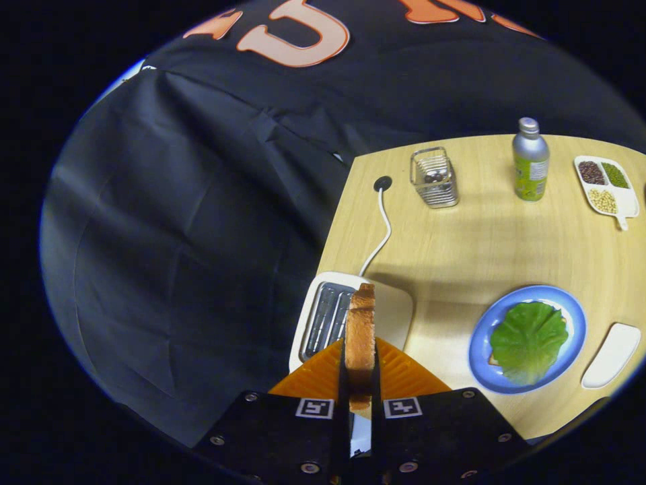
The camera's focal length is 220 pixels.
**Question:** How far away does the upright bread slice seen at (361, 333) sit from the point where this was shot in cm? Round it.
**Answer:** Somewhere near 11 cm.

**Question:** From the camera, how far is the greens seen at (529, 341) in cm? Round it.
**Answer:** That's 18 cm.

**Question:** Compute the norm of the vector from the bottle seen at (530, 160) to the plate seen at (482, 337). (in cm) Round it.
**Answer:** Just about 32 cm.

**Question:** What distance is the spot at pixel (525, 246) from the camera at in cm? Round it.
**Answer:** It's 26 cm away.

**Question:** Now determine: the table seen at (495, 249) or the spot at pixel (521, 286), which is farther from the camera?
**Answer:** It's the table seen at (495, 249).

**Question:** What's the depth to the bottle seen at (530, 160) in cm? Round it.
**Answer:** It's roughly 18 cm from the lens.

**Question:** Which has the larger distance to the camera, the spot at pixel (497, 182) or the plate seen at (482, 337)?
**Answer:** The spot at pixel (497, 182) is deeper.

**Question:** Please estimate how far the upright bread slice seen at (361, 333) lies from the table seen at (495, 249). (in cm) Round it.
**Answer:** Best guess: 34 cm.

